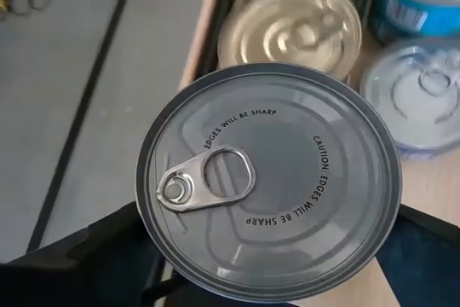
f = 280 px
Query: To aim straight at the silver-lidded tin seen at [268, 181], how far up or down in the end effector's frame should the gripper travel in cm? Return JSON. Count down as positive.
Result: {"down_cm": -1.9}
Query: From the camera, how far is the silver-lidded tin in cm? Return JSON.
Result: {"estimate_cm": 8.5}
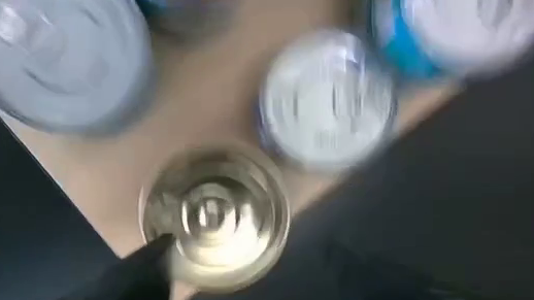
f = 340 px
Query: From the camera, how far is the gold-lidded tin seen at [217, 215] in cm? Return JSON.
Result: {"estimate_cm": 18.7}
